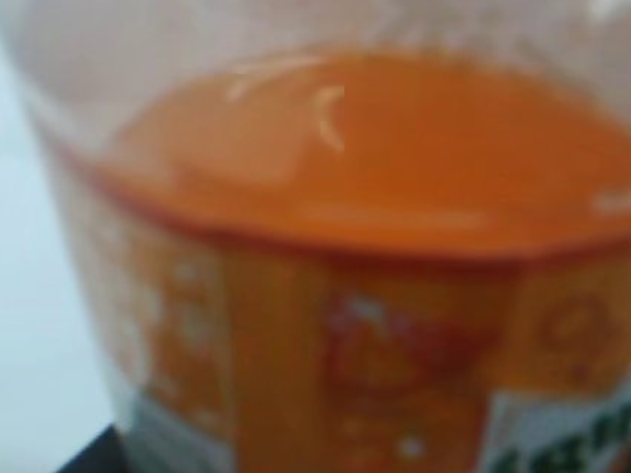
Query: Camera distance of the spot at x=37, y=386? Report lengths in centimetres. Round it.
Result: Close to 23 centimetres.
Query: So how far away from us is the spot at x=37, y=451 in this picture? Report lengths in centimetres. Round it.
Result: I'd estimate 21 centimetres.
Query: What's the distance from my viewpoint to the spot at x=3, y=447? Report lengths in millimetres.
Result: 216 millimetres, roughly.
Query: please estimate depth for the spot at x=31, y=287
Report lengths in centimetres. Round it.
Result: 27 centimetres or so.
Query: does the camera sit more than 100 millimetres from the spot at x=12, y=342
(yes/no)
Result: yes
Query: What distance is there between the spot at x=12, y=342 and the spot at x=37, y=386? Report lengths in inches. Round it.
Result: Somewhere around 1 inch.
